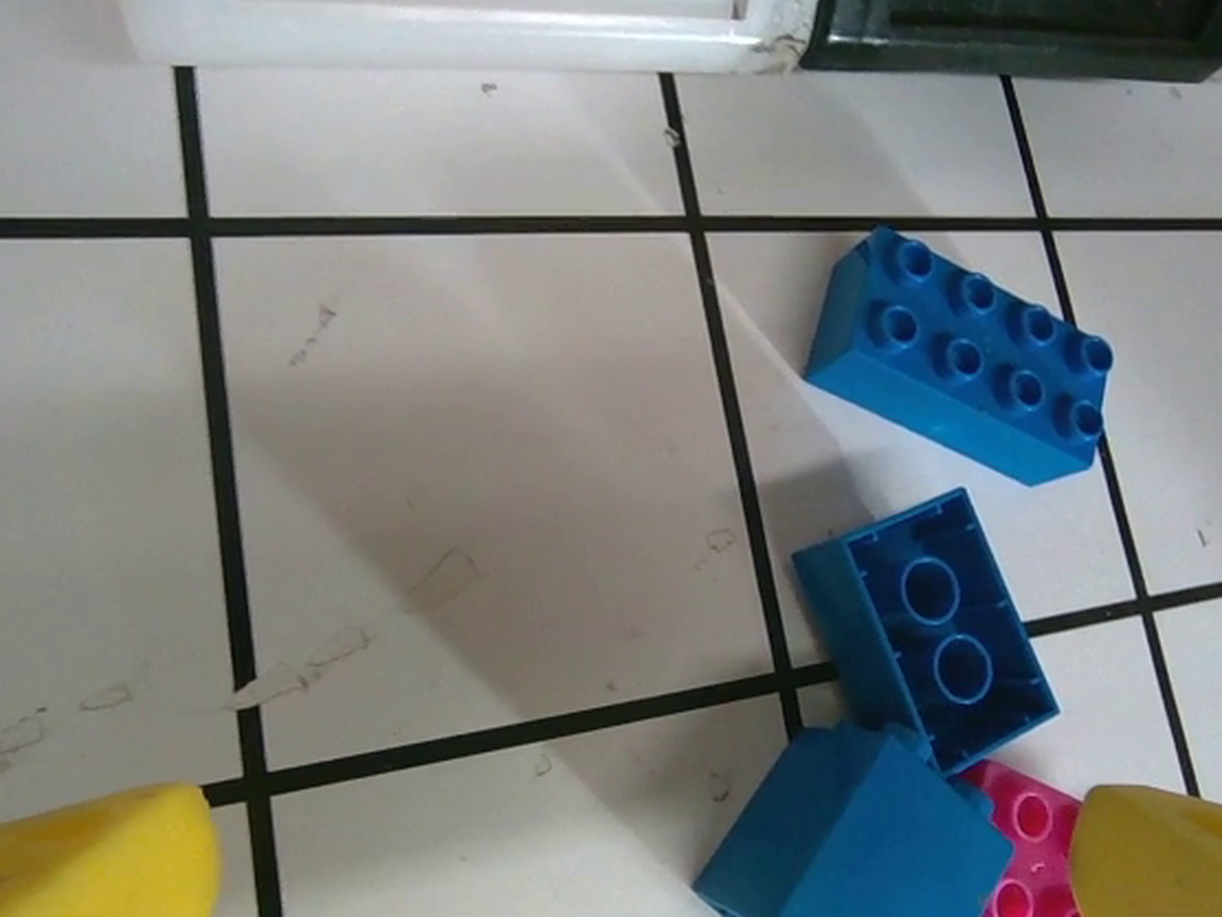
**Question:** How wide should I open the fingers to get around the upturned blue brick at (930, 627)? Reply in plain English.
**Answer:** The width across the upturned blue brick at (930, 627) works out to 3.6 cm.

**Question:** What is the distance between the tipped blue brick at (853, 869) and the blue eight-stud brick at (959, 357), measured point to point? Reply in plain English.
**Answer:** Between the tipped blue brick at (853, 869) and the blue eight-stud brick at (959, 357), the distance is 10.5 cm.

